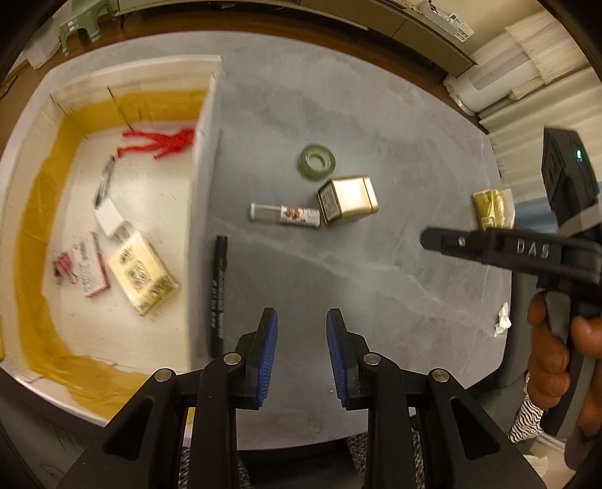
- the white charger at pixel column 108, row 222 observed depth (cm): 20.7
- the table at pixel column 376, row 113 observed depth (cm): 33.3
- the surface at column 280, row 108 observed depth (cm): 28.3
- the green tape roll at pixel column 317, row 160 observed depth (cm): 29.0
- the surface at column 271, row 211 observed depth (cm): 26.6
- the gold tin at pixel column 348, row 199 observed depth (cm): 23.6
